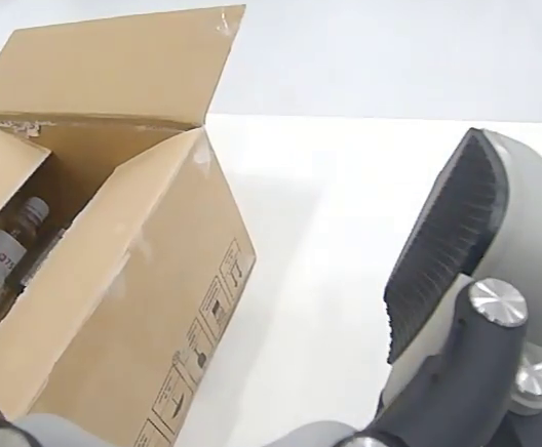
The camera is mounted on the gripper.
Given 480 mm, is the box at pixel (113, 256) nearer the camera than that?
Yes
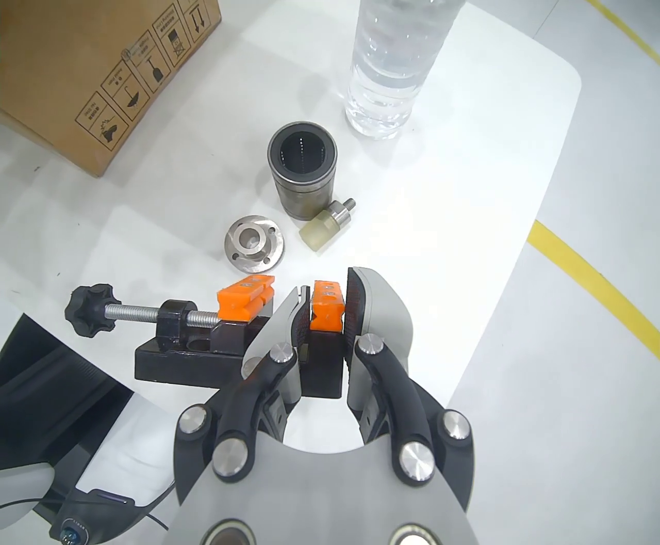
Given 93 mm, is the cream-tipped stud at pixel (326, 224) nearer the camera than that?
No
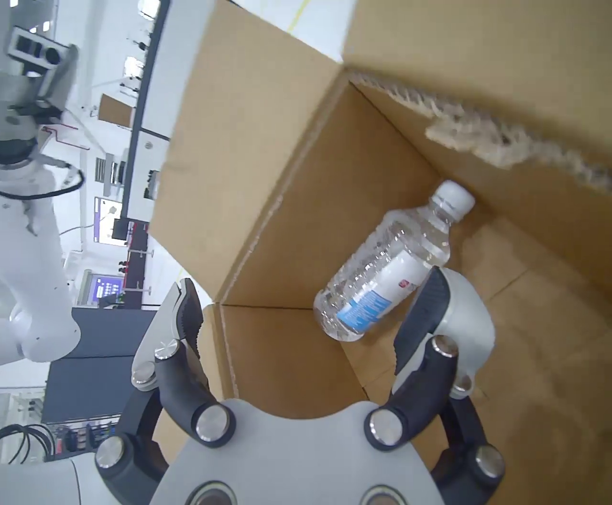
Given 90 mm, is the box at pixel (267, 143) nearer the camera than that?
No
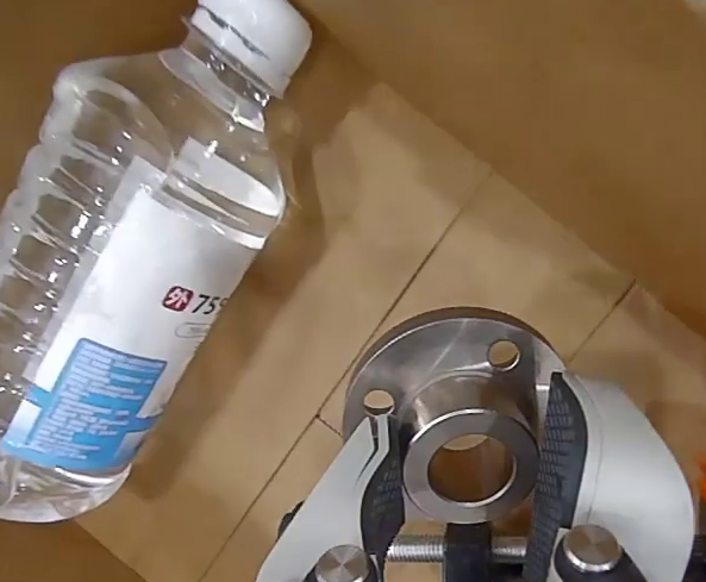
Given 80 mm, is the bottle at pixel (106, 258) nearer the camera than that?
No
